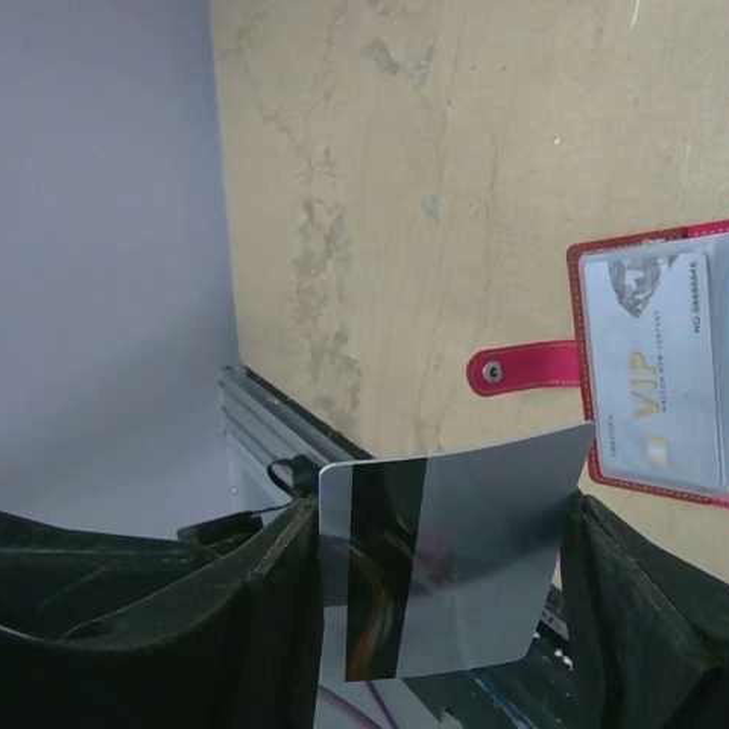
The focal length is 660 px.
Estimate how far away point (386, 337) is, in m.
0.421
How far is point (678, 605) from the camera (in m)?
0.082
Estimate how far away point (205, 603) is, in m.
0.083
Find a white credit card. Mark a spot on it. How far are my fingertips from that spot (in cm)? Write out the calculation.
Where the fingertips would meet: at (448, 491), depth ≈ 14.8 cm
White credit card: at (644, 289), depth ≈ 24.6 cm
Ahead = object depth − fingertip depth = 24.6 − 14.8 = 9.8 cm
Right of the fingertips ≈ 7.2 cm
Down from the fingertips ≈ -5.8 cm
Distance = √(ahead² + right² + down²) = √(9.8² + 7.2² + (-5.8)²) = 13.5 cm
